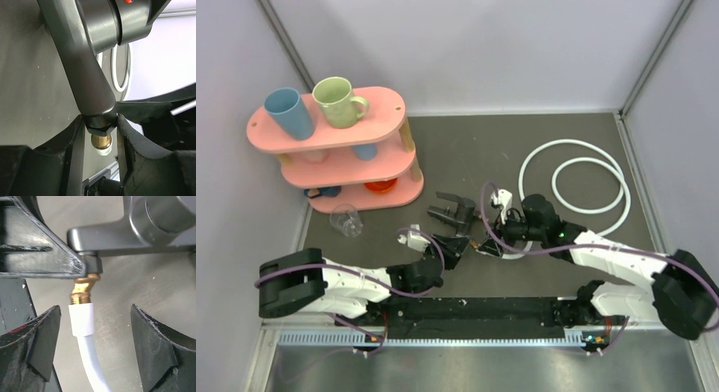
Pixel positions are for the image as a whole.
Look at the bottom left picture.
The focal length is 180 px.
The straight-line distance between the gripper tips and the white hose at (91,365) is 5.3 cm.
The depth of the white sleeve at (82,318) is 15.6 cm.
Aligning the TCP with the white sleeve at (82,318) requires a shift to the left.
